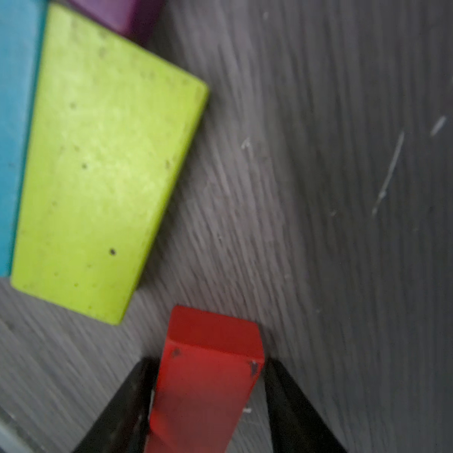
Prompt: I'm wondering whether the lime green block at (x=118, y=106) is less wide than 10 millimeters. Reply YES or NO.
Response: NO

